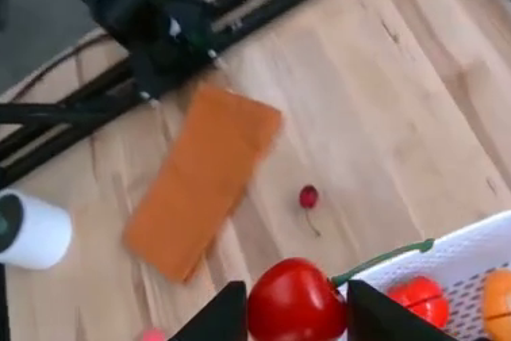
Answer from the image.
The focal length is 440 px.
In a depth map from this camera where larger values mean farther, would the red ball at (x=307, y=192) have a smaller value than the red tomato at (x=298, y=313)? No.
If you ran a tape measure from the lens to each object, which of the red ball or the red tomato at (x=298, y=313) would give the larger reading? The red ball.
Cropping slivers off the image's upper edge, which object is lost sooner, the red ball or the red tomato at (x=298, y=313)? The red ball.
Plotting raw top-origin pixel (x, y) centers on a standard y-up chart, which point sits nearer the chart's bottom, the red tomato at (x=298, y=313) or the red ball? The red ball.
